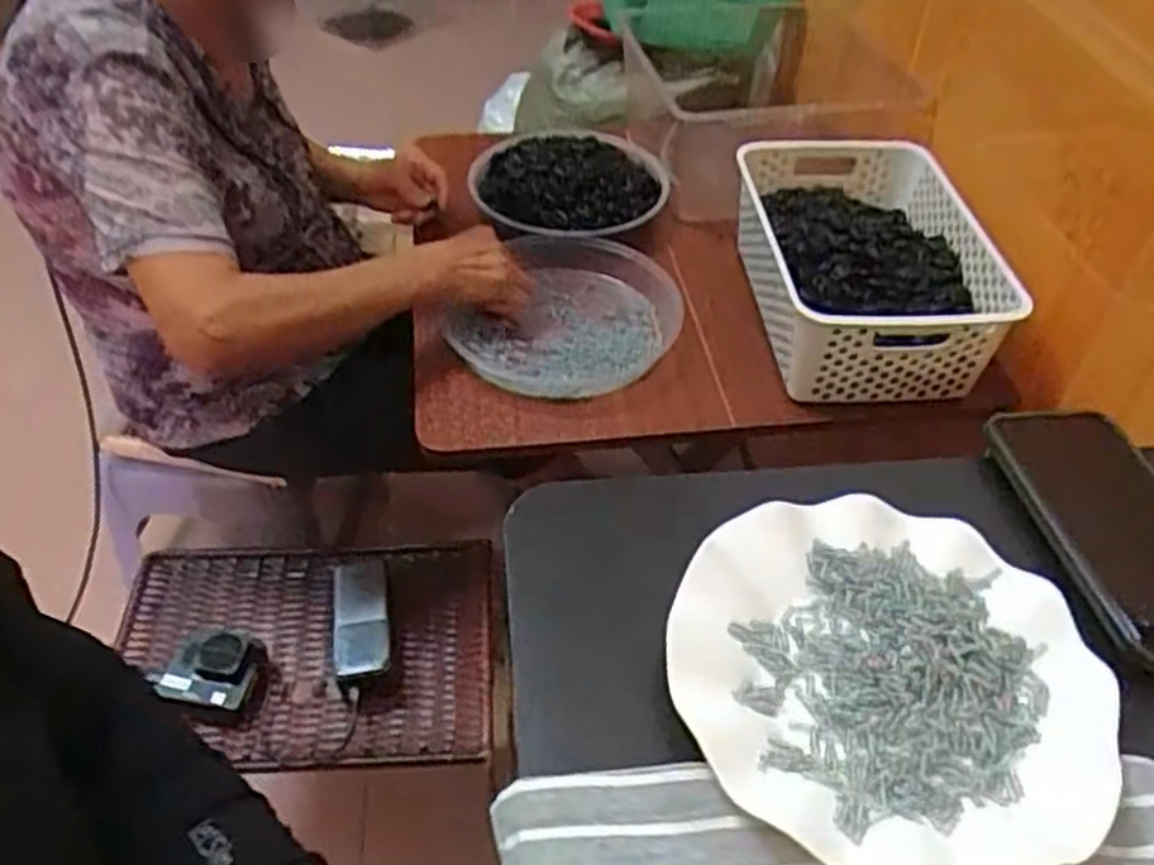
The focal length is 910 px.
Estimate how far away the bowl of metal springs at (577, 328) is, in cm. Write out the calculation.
Edge pixels: (443, 319), (684, 317)
True size ≈ 23.9 cm
Size in pixels = sqrt((684 - 443)^2 + (319 - 317)^2) = 241 px
Distance = focal length * true size / size in pixels = 910 * 23.9 / 241 = 90.2 cm
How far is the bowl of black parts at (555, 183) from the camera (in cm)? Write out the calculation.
Edge pixels: (467, 180), (669, 180)
True size ≈ 23.4 cm
Size in pixels = 669 - 467 = 202 px
Distance = focal length * true size / size in pixels = 910 * 23.4 / 202 = 105.4 cm
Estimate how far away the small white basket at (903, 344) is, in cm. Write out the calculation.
Edge pixels: (752, 294), (1031, 296)
True size ≈ 27.7 cm
Size in pixels = sqrt((1031 - 752)^2 + (296 - 294)^2) = 279 px
Distance = focal length * true size / size in pixels = 910 * 27.7 / 279 = 90.3 cm
